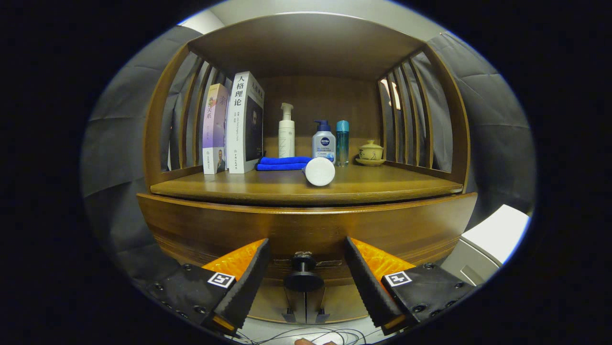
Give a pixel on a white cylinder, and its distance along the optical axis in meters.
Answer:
(319, 171), 0.182 meters

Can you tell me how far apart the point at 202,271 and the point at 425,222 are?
8.77 inches

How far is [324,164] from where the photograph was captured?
184mm

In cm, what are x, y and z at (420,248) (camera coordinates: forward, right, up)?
(15.3, 15.1, -10.9)

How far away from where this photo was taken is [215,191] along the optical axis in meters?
0.164

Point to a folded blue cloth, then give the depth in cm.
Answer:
[283, 161], 33.1 cm

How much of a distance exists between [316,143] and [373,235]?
294 millimetres

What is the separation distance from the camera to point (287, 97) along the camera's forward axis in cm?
45.0

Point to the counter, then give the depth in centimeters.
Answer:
(382,189), 17.5 centimeters

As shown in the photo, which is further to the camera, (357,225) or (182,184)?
(182,184)

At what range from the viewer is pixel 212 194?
0.158 metres

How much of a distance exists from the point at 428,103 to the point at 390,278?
14.94 inches

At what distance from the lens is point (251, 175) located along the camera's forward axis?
0.272 metres

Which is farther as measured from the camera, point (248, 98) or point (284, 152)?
point (284, 152)

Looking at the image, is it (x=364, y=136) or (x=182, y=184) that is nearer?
(x=182, y=184)

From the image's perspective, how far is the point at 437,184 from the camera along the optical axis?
19.0cm

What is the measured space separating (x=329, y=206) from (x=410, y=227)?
0.100 m

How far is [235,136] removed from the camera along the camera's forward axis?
0.276 meters

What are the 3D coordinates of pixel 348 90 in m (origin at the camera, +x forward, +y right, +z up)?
(0.450, 0.134, 0.352)

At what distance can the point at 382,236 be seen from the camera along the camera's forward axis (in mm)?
143

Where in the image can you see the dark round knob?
[304,277]
